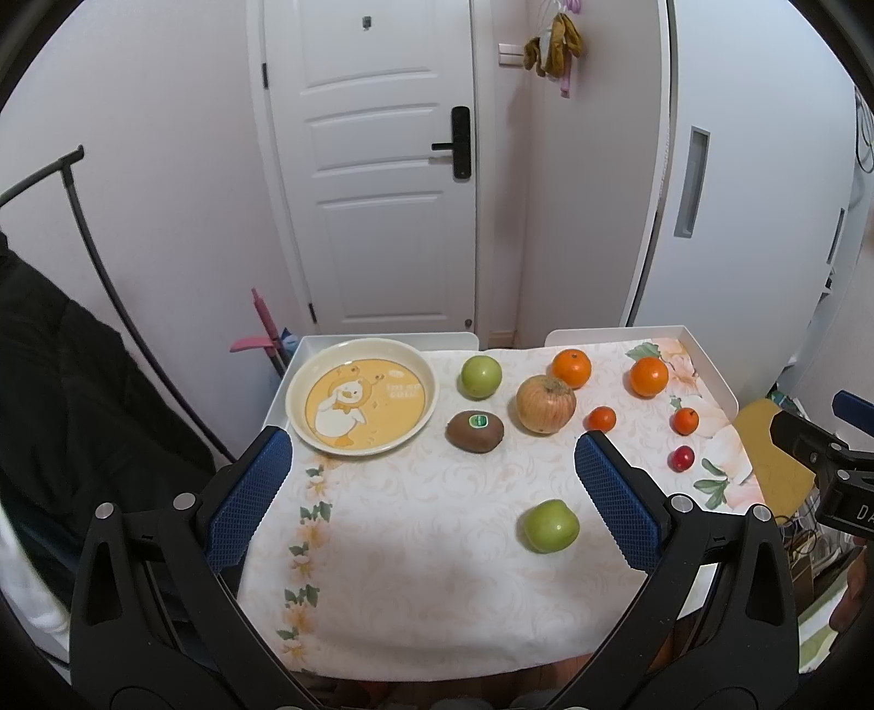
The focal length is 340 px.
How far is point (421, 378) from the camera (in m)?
0.455
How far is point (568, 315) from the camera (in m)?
0.856
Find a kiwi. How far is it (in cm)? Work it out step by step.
Position in the image: (474, 432)
Opposite edges: (446, 432), (503, 432)
Size in the image = 503 − 446 = 57 px
Physical size ≈ 6.5 cm
Distance = focal length × physical size / size in the image = 340 × 6.5 / 57 = 38.8 cm
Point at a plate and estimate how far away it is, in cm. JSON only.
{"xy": [362, 397], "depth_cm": 43.6}
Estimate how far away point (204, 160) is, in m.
0.705
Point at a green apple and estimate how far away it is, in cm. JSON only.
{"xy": [550, 526], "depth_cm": 25.1}
